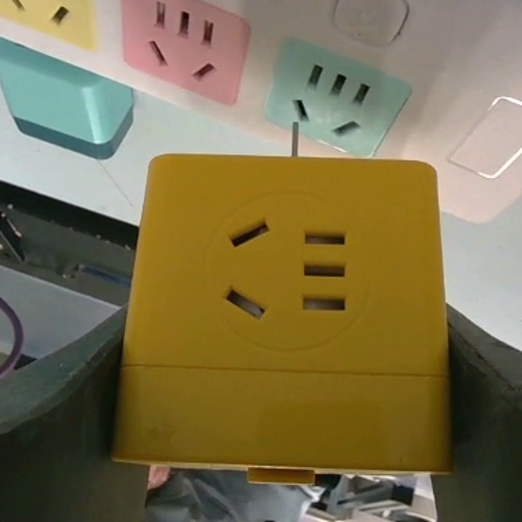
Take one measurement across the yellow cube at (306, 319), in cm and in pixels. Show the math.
Actual size ≈ 5.6 cm
Edge pixels: (128, 314), (445, 323)
Size in pixels = √((445 − 128)² + (323 − 314)²) = 317 px
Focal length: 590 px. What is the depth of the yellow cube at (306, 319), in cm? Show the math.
Depth = focal length × actual size ÷ size in pixels = 590 × 5.6 ÷ 317 = 10.4 cm
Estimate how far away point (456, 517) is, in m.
0.108
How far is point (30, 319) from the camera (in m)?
0.619
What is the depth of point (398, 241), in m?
0.110
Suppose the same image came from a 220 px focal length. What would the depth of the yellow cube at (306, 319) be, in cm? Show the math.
Depth = focal length × actual size ÷ size in pixels = 220 × 5.6 ÷ 317 = 3.9 cm
